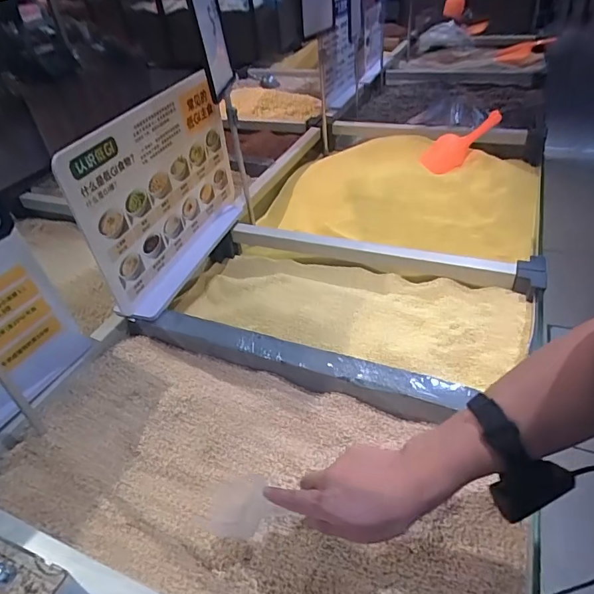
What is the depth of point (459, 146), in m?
1.258
